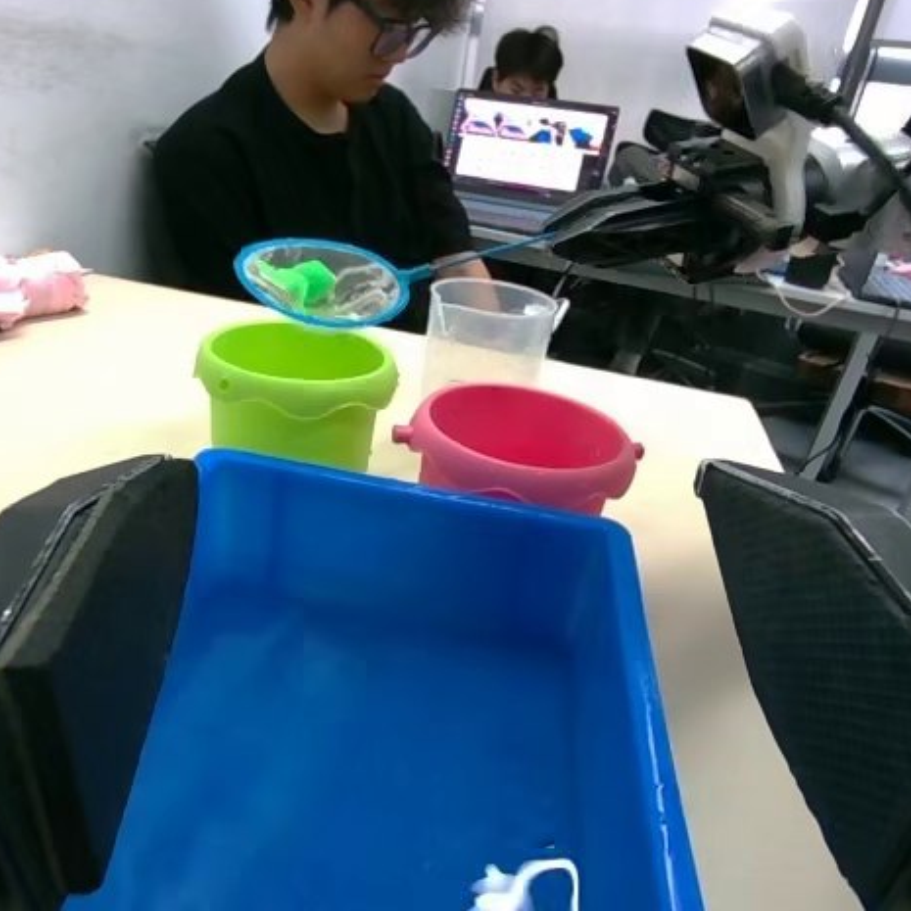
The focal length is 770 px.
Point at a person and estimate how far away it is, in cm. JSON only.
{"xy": [320, 128], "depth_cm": 94.0}
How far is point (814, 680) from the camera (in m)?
0.071
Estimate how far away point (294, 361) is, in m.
0.441
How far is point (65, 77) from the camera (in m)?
0.797
